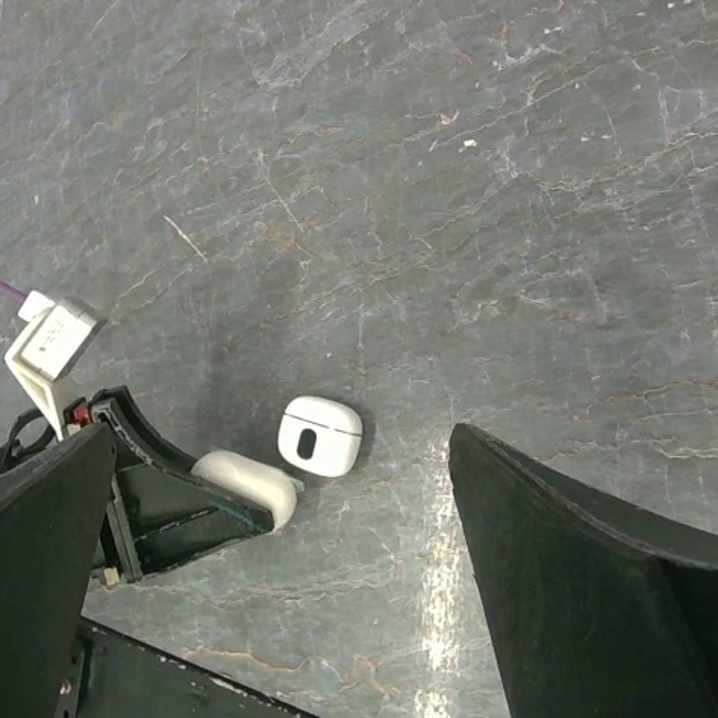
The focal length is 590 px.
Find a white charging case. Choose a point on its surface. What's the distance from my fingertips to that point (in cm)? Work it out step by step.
Where the fingertips would meet: at (280, 438), depth ≈ 14.9 cm
White charging case: at (318, 437), depth ≈ 35.4 cm
Ahead = object depth − fingertip depth = 35.4 − 14.9 = 20.5 cm
Right of the fingertips ≈ 2.0 cm
Down from the fingertips ≈ 2.8 cm
Total distance = √(ahead² + right² + down²) = √(20.5² + 2.0² + 2.8²) = 20.8 cm
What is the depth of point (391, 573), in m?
0.339
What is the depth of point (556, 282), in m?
0.316
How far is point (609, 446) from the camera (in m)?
0.290
